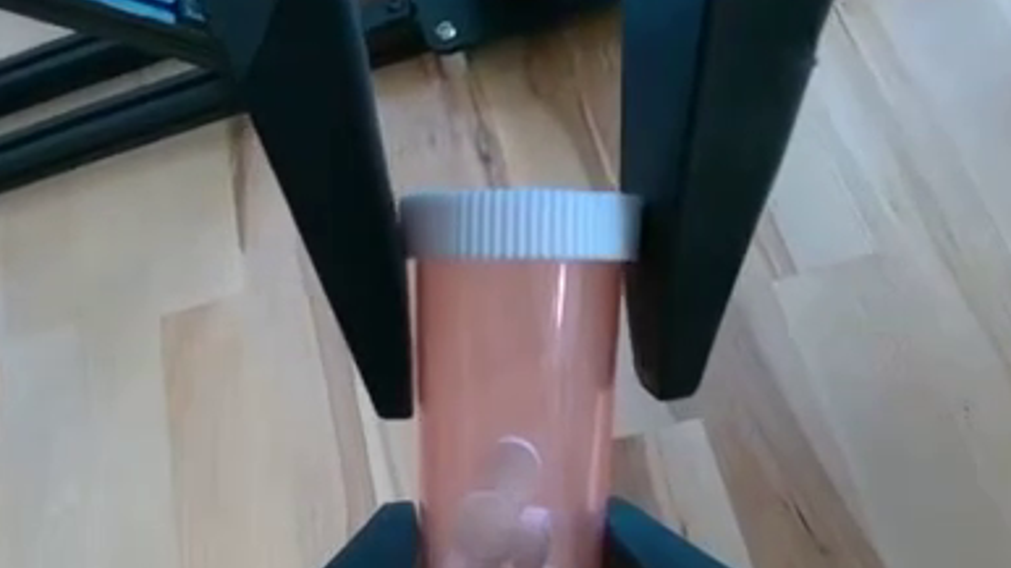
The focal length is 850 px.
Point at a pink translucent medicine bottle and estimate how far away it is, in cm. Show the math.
Position in the image: (512, 496)
Opposite edges: (420, 477), (608, 477)
Size in the image = 608 - 420 = 188 px
Actual size ≈ 2.1 cm
Distance = focal length * actual size / size in the image = 850 * 2.1 / 188 = 9.5 cm
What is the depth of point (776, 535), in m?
0.306
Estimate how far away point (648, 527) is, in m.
0.096
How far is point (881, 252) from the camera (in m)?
0.335
